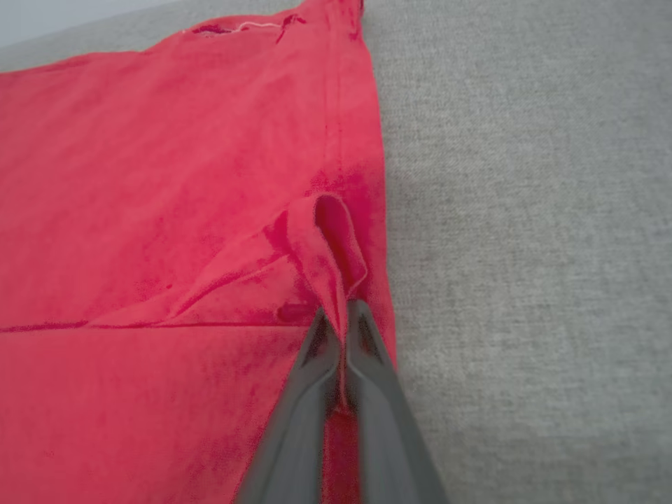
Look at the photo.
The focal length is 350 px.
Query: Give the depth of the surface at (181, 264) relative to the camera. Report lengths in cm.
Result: 11.8 centimeters.
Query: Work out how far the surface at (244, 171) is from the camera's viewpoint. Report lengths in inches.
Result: 5.1 inches.
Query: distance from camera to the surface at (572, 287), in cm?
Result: 10.1 centimeters.
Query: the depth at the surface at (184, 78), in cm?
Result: 15.4 centimeters.
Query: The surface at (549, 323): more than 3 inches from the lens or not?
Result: Yes.
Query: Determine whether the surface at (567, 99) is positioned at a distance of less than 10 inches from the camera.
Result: Yes.
